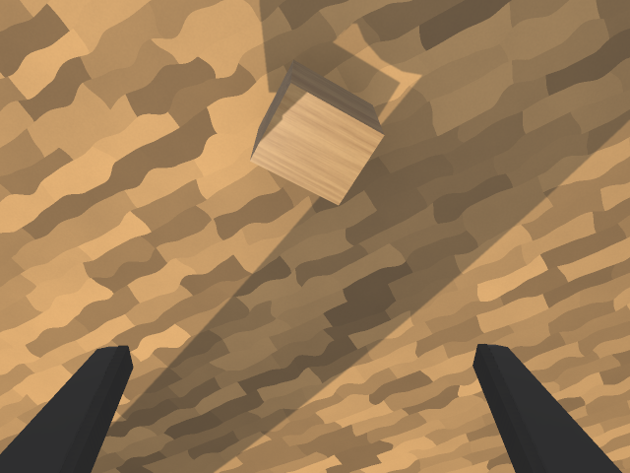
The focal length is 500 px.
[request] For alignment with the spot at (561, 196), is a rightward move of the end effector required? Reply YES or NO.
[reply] YES
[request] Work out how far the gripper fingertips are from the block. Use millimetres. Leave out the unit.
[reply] 81
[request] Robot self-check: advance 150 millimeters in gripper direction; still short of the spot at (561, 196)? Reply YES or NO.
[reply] NO
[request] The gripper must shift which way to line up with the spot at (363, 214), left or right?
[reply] right
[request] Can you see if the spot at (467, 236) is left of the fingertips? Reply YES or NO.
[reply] NO
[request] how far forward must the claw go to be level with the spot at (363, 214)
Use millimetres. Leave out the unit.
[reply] 113
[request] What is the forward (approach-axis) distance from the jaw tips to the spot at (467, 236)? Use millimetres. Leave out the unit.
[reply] 112
